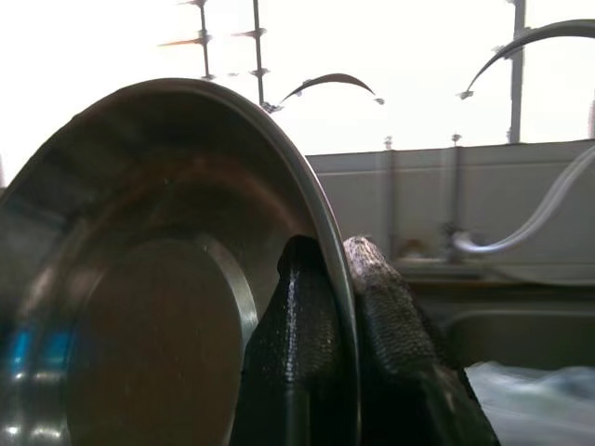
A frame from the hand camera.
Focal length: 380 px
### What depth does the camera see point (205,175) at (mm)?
149

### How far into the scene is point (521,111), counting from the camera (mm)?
597

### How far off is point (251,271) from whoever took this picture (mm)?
132

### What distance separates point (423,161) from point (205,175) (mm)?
514

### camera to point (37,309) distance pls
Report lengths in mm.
170

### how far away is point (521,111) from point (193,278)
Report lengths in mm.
633

